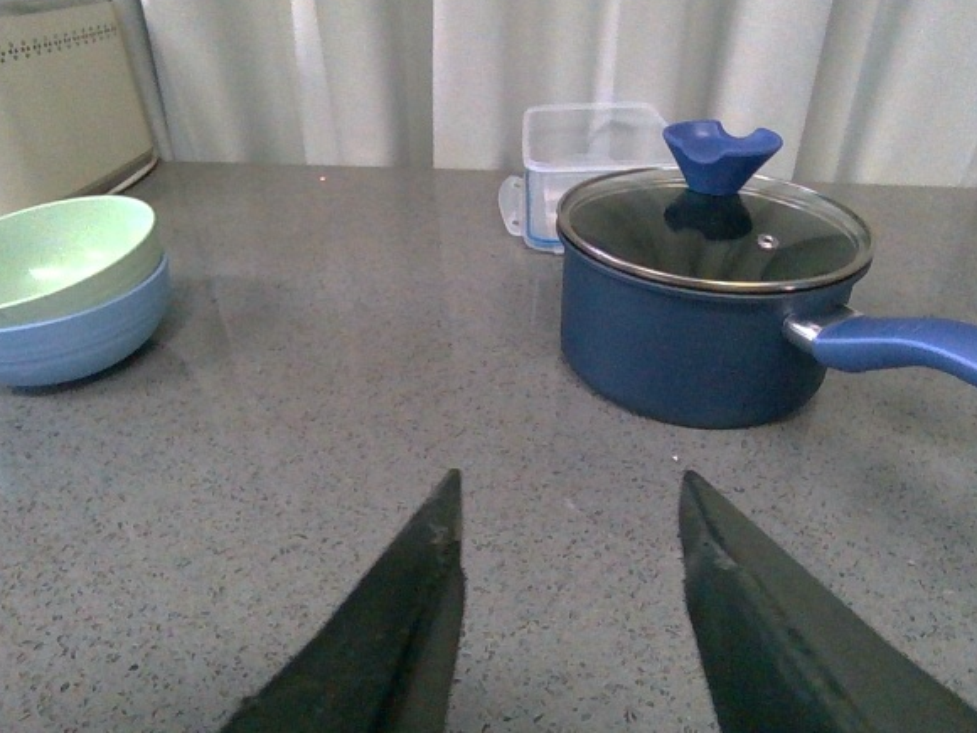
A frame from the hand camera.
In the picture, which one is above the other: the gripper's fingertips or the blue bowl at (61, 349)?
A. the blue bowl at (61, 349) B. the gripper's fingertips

A. the blue bowl at (61, 349)

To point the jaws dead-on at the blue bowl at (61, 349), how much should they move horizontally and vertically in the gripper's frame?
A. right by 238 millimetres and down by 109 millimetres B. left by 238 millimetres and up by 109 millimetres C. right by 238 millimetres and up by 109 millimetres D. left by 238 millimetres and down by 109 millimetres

D. left by 238 millimetres and down by 109 millimetres

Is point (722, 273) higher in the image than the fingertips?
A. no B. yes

B. yes

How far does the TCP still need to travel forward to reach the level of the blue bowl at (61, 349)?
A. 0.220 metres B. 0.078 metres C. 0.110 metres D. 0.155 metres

A. 0.220 metres

